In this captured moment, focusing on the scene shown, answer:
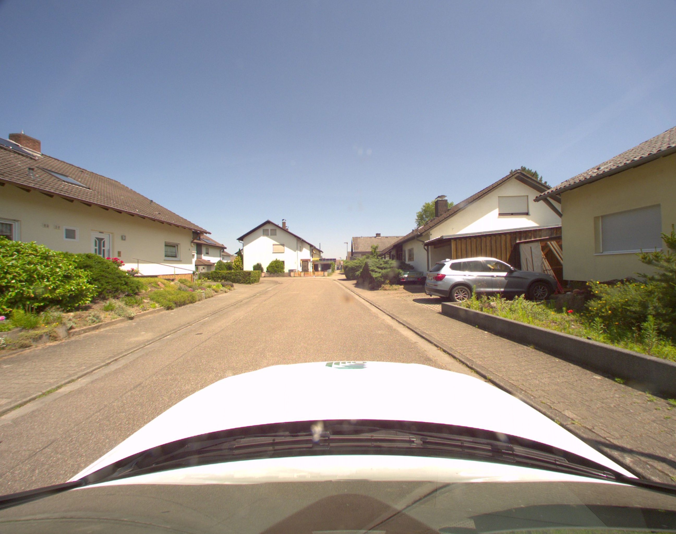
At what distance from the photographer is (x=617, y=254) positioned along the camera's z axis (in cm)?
748

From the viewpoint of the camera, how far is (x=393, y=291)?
565 inches

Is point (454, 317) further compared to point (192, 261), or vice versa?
point (192, 261)

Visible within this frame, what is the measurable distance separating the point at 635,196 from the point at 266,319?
11076 mm

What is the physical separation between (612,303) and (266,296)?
43.6 feet

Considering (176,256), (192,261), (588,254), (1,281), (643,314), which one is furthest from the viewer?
(192,261)

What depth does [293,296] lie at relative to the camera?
44.6ft

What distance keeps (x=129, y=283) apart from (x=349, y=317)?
322 inches

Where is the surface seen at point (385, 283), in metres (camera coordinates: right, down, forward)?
(2.70, 1.13, 15.95)

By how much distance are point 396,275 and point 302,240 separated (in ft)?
103

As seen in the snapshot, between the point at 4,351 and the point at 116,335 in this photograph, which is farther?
the point at 116,335

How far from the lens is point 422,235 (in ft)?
50.5

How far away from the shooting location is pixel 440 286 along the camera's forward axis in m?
9.42

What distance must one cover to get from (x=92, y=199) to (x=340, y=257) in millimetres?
61288

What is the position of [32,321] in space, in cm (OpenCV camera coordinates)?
(-660, 118, 537)

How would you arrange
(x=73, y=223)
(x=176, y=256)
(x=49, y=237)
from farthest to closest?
(x=176, y=256), (x=73, y=223), (x=49, y=237)

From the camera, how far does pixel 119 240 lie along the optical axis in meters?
12.3

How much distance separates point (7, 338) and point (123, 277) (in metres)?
4.33

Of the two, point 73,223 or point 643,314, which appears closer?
point 643,314

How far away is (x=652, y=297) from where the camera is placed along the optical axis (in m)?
4.57

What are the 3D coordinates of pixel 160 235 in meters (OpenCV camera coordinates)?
(-10.82, -1.74, 15.03)

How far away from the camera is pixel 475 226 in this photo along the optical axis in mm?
15725

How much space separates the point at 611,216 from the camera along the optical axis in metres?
7.77
